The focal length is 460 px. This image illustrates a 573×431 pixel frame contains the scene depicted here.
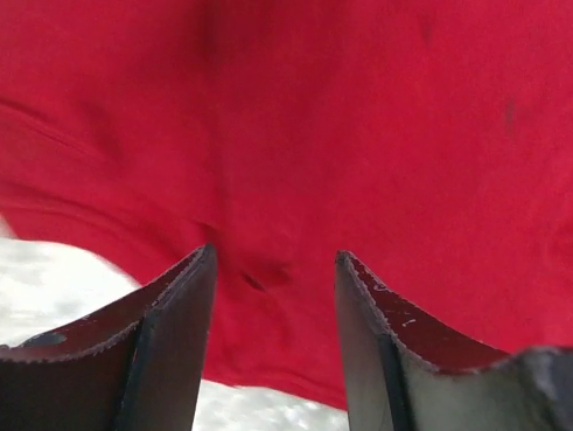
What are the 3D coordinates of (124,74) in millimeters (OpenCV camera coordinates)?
(-79, -69, 220)

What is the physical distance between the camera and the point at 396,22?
0.792 feet

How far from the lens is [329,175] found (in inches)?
10.61

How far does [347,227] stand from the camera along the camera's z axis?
11.32 inches

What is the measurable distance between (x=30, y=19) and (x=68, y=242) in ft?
0.37

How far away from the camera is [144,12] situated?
21.1cm

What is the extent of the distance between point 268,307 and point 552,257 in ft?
0.72

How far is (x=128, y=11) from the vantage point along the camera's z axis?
8.26 inches

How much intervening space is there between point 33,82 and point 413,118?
0.662 feet

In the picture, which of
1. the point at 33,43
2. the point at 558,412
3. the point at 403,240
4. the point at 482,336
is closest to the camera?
the point at 558,412

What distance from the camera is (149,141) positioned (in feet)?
0.77

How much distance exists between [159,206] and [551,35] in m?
0.25

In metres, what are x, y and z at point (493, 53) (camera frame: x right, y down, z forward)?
(0.121, -0.095, 0.263)

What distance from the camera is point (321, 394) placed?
342mm

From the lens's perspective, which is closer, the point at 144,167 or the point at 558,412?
the point at 558,412

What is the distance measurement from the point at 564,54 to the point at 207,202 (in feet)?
0.77

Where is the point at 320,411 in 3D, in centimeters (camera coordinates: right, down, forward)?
(2.6, 15.1, 35.4)

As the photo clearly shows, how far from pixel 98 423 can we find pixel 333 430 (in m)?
0.34

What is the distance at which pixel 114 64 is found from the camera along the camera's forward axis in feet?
0.71

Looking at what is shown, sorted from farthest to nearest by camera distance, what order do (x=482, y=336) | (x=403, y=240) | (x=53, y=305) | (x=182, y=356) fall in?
(x=482, y=336) → (x=403, y=240) → (x=53, y=305) → (x=182, y=356)

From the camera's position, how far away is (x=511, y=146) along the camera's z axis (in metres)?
0.29

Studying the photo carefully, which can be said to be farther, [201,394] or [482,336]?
[482,336]

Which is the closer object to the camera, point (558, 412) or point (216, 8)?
point (558, 412)
